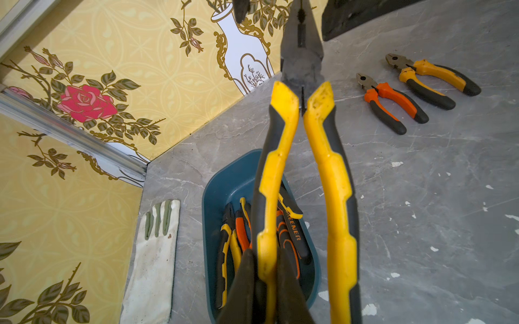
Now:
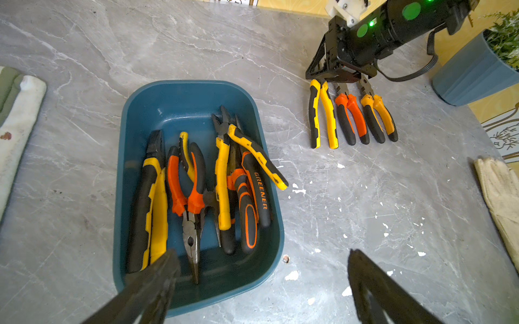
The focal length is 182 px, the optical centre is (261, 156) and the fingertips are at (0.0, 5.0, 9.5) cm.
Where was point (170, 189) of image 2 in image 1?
[240, 242]
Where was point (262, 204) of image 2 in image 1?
[295, 236]
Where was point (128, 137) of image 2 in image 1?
[208, 216]
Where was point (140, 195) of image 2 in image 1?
[218, 252]
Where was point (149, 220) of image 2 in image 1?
[224, 269]
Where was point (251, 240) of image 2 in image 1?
[295, 271]
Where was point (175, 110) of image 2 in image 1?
[236, 183]
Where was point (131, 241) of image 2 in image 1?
[216, 286]
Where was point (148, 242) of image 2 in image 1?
[226, 285]
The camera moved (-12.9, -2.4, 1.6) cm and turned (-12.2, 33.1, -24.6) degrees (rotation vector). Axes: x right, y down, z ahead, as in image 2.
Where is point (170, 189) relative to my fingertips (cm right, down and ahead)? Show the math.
Same point in image 1: (240, 242)
Lens distortion: small
With the camera's turn undone = (240, 242) rotated by (12.2, -33.1, 24.6) degrees = (81, 172)
Parallax in x = 81 - 170 = -89 px
Pixels from centre = 81 - 261 = -180 px
Depth = (focal length * move right - pixels from centre * move ahead) / parallax = (182 * (-12.9) - (-180) * 1.6) / (-89) = (-2347.8 - (-288)) / (-89) = -2059.8 / (-89) = 23.1 cm
Right of the camera ≈ -11.6 cm
Down from the camera ≈ 3.9 cm
Offset = (right, down, depth) - fingertips = (-11.6, 3.9, 23.1) - (0.0, 5.0, 9.5) = (-11.6, -1.1, 13.6) cm
Is that point where the fingertips would close? no
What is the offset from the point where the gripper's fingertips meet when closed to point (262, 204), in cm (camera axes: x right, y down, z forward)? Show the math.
Same point in image 1: (295, 236)
Lens distortion: small
With the camera's turn undone = (295, 236) rotated by (12.2, -33.1, 24.6) degrees = (159, 183)
Parallax in x = 159 - 262 = -103 px
Pixels from centre = 159 - 261 = -102 px
Depth = (focal length * move right - pixels from centre * move ahead) / parallax = (182 * (-12.9) - (-102) * 1.6) / (-103) = (-2347.8 - (-163.2)) / (-103) = -2184.6 / (-103) = 21.2 cm
Right of the camera ≈ 0.1 cm
Down from the camera ≈ 5.3 cm
Offset = (right, down, depth) - fingertips = (0.1, 5.3, 21.2) - (0.0, 5.0, 9.5) = (0.1, 0.3, 11.7) cm
Is that point where the fingertips would close? no
